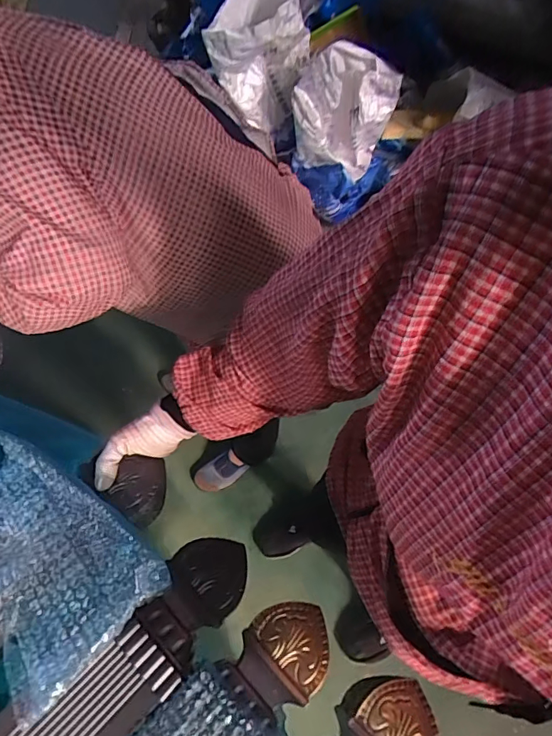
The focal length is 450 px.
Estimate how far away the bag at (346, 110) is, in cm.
161.6
